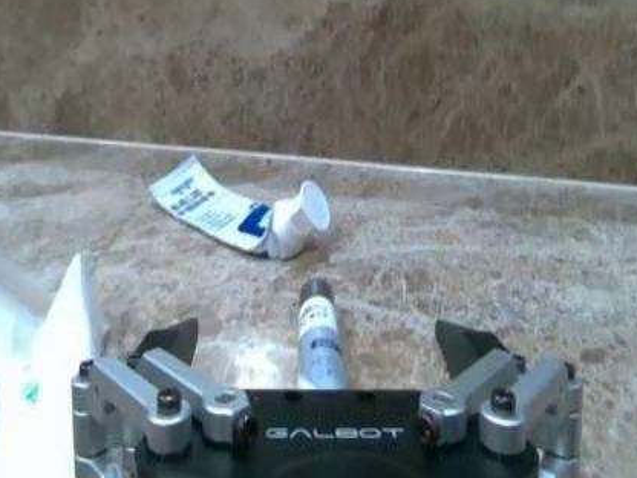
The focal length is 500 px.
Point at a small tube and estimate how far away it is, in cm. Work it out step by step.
Position in the image: (320, 345)
Opposite edges: (299, 333), (339, 333)
Size in the image = 339 − 299 = 40 px
Actual size ≈ 2.1 cm
Depth = focal length × actual size / size in the image = 500 × 2.1 / 40 = 26.2 cm
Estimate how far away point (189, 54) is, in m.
0.452
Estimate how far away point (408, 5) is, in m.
0.396
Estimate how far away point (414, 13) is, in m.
0.397
